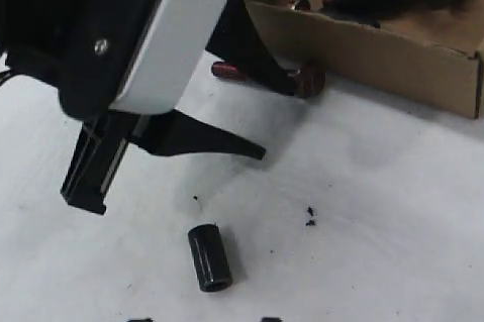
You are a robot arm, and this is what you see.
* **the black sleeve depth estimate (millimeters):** 265
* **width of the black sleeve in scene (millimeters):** 18
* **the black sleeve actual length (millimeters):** 38
